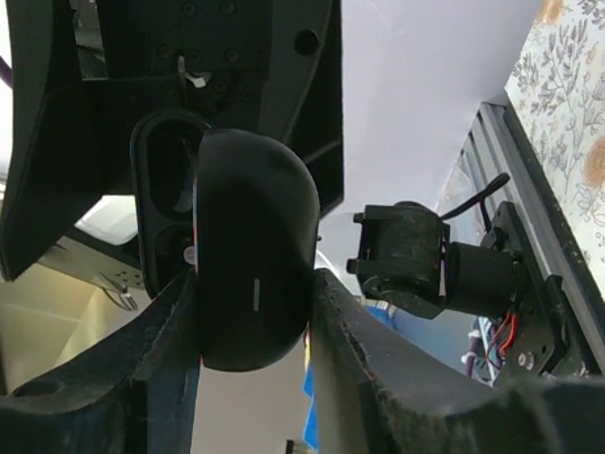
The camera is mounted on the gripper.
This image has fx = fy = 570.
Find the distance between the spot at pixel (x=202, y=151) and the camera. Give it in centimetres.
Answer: 11.5 cm.
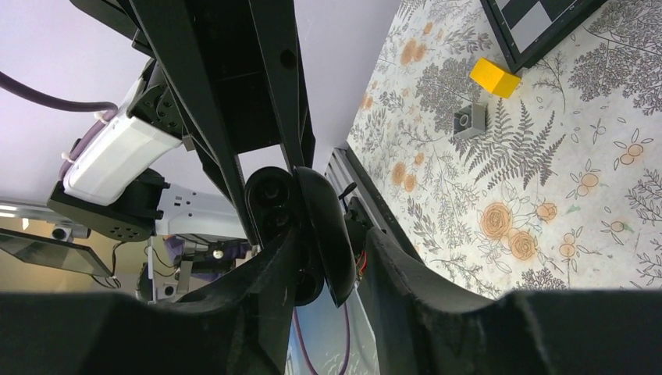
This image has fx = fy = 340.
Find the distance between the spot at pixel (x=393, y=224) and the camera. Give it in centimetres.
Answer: 53.9 cm.
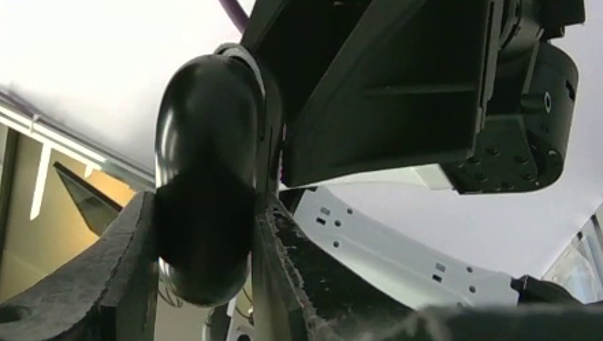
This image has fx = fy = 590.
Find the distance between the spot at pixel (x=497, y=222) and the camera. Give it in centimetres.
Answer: 85.7 cm.
